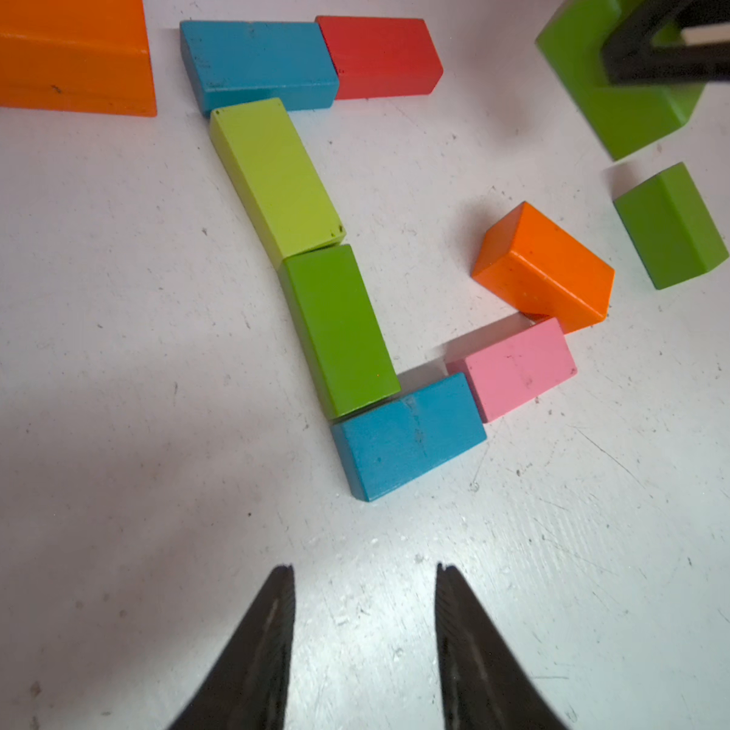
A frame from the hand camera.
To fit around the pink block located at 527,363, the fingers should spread 0.03 meters.
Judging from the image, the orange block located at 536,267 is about 0.07 meters long.
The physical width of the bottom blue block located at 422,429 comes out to 0.03 meters.
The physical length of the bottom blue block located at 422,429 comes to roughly 0.06 meters.
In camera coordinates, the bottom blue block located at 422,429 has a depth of 0.16 meters.
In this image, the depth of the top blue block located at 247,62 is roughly 0.16 meters.
